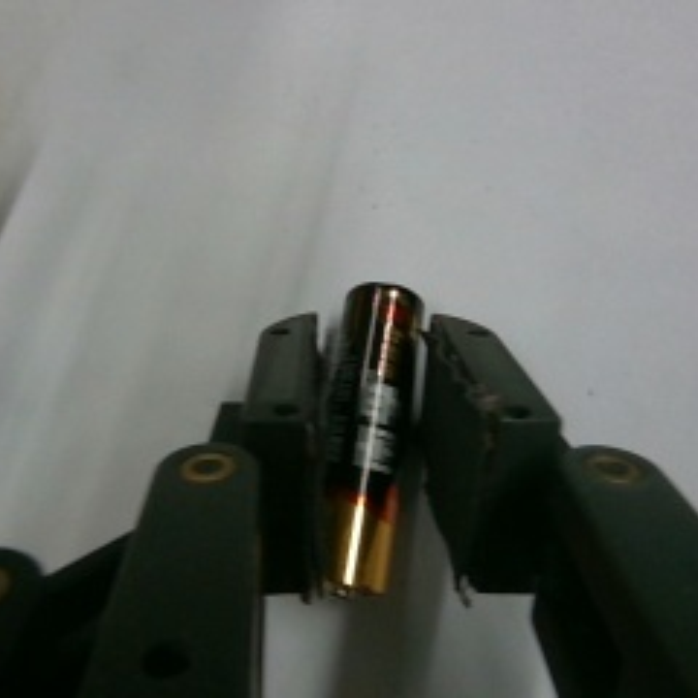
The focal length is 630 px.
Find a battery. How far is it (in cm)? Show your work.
Position in the image: (379, 327)
Edges: (344, 595), (385, 287)
Span in the image = √((385 − 344)² + (595 − 287)²) = 311 px
Actual span ≈ 4.3 cm
Depth = focal length × actual span ÷ span in the image = 630 × 4.3 ÷ 311 = 8.7 cm
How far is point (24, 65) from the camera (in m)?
0.147
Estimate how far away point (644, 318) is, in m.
0.116
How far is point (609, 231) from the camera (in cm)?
12.3
